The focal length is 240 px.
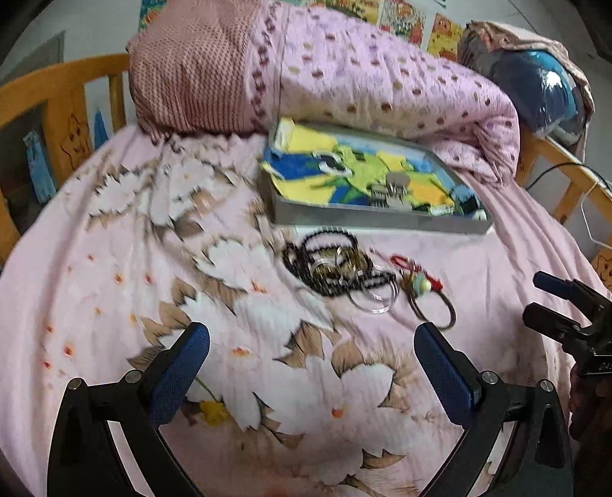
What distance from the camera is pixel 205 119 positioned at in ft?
1.222

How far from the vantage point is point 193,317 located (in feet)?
0.529

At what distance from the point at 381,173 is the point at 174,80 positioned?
0.395m

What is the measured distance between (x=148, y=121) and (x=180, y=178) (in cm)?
20.8

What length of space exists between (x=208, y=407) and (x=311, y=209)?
0.199 metres

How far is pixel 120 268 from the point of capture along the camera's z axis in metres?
0.168

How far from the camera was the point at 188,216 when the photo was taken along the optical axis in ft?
0.772

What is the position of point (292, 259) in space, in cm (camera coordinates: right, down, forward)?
(-1.2, 1.0, 22.3)

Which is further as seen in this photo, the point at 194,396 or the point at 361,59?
the point at 361,59

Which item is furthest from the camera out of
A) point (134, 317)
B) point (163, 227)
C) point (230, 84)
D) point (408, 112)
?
point (408, 112)

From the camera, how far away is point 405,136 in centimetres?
44.4

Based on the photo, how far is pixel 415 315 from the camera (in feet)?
0.633

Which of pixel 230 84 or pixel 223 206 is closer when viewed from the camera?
pixel 223 206

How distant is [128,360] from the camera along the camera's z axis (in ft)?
0.403

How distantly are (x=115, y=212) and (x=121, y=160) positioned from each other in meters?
0.146

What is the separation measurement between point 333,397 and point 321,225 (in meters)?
0.175

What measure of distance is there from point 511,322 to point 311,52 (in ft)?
1.684

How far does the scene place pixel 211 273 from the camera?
0.564 ft

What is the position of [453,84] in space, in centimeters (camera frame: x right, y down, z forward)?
(29.3, -33.4, 33.9)

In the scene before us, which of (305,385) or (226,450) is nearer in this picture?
(226,450)

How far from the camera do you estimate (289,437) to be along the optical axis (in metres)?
0.115

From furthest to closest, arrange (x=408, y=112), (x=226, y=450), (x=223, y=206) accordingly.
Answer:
(x=408, y=112) > (x=223, y=206) > (x=226, y=450)

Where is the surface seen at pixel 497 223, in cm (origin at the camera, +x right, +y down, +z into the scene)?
(35.3, -5.0, 34.6)
